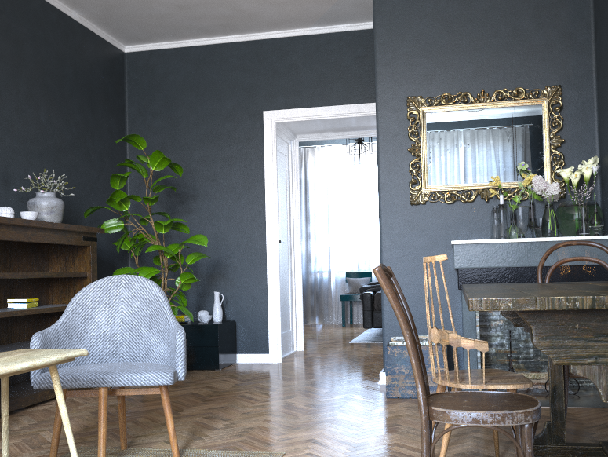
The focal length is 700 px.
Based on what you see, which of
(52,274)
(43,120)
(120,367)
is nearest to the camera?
(120,367)

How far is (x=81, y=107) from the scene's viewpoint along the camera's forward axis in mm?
5884

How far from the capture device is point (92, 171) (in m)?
6.01

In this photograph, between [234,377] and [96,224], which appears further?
[96,224]

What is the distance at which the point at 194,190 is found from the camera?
650 cm

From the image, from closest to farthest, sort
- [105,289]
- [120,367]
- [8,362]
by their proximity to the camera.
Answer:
[8,362] < [120,367] < [105,289]

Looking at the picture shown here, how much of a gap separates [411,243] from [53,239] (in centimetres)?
244

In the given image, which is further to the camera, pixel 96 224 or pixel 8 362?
pixel 96 224

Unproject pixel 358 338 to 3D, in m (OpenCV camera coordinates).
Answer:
(0.64, 1.31, 8.22)

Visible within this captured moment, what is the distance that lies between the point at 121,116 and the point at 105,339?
3836 millimetres

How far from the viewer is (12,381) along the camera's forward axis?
473 cm

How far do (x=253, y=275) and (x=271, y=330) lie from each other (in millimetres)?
528

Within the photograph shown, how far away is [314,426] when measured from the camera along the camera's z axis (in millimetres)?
3570

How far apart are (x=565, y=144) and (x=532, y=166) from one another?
27cm

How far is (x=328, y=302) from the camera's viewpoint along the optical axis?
10768mm

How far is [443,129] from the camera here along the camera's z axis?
489 centimetres

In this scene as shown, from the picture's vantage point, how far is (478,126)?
4843mm

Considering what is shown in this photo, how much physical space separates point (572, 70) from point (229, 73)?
3077mm

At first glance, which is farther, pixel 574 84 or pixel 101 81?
pixel 101 81

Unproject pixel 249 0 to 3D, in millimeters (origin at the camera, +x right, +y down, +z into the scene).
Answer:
(-435, -1832, 5664)

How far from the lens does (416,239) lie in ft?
16.1

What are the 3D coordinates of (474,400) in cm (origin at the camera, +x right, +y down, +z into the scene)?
(51, 52, 208)

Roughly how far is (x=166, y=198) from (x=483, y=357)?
456cm
